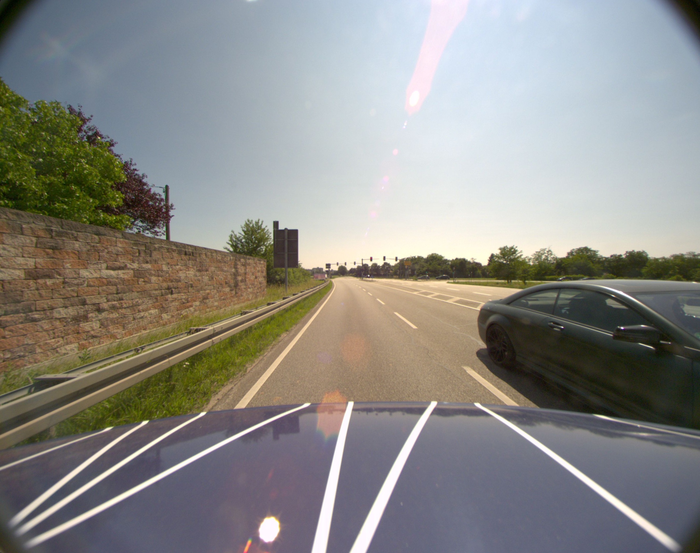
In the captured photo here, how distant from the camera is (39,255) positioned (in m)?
3.59

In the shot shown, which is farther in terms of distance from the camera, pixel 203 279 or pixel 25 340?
pixel 203 279

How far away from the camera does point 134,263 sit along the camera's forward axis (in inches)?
206

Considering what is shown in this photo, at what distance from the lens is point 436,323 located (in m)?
8.33

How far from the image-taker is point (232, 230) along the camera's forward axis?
953 inches

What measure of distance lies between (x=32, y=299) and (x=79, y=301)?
0.64 m

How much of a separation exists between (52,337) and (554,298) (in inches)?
298

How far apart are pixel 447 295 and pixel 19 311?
1895 centimetres

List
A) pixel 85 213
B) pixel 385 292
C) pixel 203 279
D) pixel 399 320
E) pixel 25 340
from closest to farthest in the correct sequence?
pixel 25 340 → pixel 85 213 → pixel 203 279 → pixel 399 320 → pixel 385 292

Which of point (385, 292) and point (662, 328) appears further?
point (385, 292)

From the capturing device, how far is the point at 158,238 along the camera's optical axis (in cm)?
945

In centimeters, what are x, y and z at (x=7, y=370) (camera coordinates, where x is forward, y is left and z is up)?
(324, 454, -120)

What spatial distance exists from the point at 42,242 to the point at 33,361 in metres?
1.72

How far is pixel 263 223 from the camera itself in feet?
82.8

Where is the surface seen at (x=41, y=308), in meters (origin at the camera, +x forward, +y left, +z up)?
(3.63, 4.57, -0.43)

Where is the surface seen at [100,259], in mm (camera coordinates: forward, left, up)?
(4514, 4611, 366)

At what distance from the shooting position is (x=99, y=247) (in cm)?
448

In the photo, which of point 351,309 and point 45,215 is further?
point 351,309

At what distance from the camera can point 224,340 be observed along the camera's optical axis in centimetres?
449

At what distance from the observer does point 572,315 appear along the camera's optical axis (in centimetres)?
410

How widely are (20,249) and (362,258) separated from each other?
7219 cm

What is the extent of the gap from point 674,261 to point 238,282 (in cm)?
12988

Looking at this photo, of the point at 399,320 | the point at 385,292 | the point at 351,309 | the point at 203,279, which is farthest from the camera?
the point at 385,292
